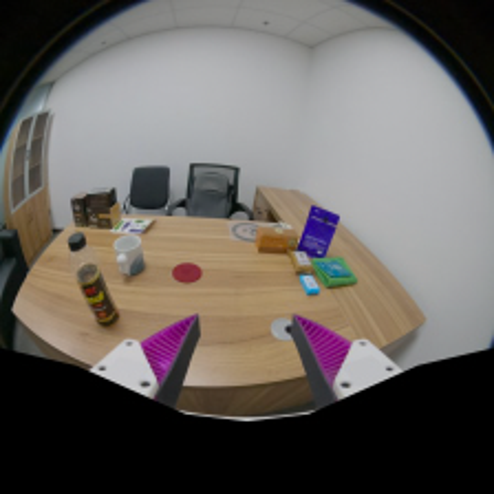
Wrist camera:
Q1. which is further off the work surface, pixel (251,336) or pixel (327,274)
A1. pixel (327,274)

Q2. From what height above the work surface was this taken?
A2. 38.8 cm

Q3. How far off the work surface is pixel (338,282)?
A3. 2.1 cm

